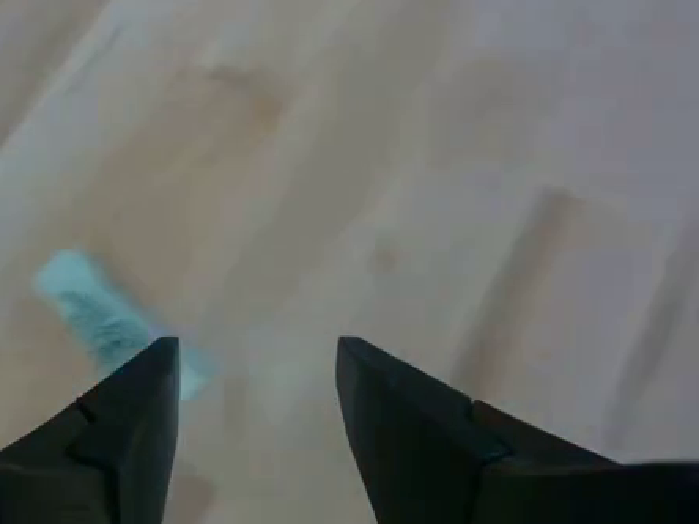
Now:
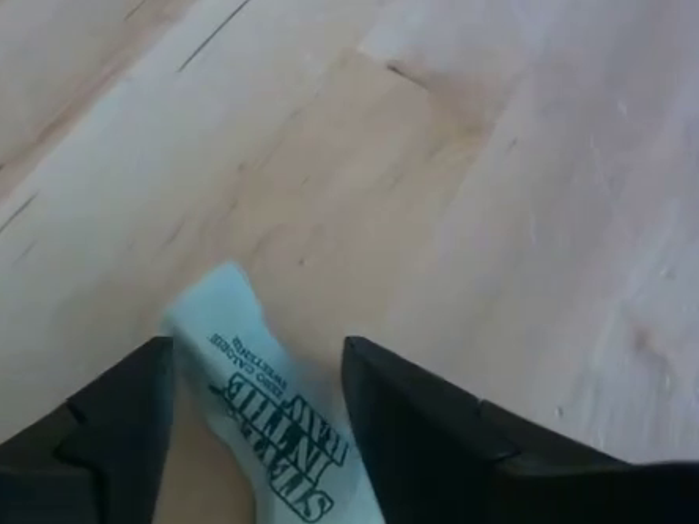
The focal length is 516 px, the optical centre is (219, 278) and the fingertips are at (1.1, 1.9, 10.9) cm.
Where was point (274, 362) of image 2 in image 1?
[110, 299]
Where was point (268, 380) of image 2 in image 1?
[102, 313]
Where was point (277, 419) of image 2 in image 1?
[107, 333]
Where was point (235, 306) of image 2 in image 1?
[76, 276]
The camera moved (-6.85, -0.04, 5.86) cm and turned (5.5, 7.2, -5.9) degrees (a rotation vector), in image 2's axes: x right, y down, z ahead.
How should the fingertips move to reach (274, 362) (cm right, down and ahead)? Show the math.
In image 1: (110, 299)
Lens distortion: small
Corrected for the turn = (110, 299) rotated by (-5.5, -7.2, 5.9) degrees = (35, 335)
Disparity in x = 35 - 274 = -239 px
Pixels from centre = 35 - 219 = -184 px
Depth = (focal length * move right - pixels from centre * move ahead) / disparity = (516 * (-6.85) - (-184) * 5.86) / (-239) = (-3534.6 - (-1078.24)) / (-239) = -2456.36 / (-239) = 10.3 cm
Right of the camera = (x - centre x) * depth / focal length = (274 - 219) * 10.3 / 516 = 1.1 cm
Down from the camera = (y - centre y) * depth / focal length = (362 - 278) * 10.3 / 516 = 1.7 cm
Offset = (right, down, depth) - fingertips = (1.1, 1.7, 10.3) - (1.1, 1.9, 10.9) = (0.0, -0.2, -0.6) cm
Is that point where the fingertips would close? yes
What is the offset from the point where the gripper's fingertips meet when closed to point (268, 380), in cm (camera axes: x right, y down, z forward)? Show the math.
In image 1: (102, 313)
Lens distortion: small
Corrected for the turn = (102, 313) rotated by (-5.5, -7.2, 5.9) degrees = (24, 349)
Disparity in x = 24 - 268 = -244 px
Pixels from centre = 24 - 219 = -195 px
Depth = (focal length * move right - pixels from centre * move ahead) / disparity = (516 * (-6.85) - (-195) * 5.86) / (-244) = (-3534.6 - (-1142.7)) / (-244) = -2391.9 / (-244) = 9.8 cm
Right of the camera = (x - centre x) * depth / focal length = (268 - 219) * 9.8 / 516 = 0.9 cm
Down from the camera = (y - centre y) * depth / focal length = (380 - 278) * 9.8 / 516 = 1.9 cm
Offset = (right, down, depth) - fingertips = (0.9, 1.9, 9.8) - (1.1, 1.9, 10.9) = (-0.2, 0.0, -1.1) cm
Is that point where the fingertips would close? yes
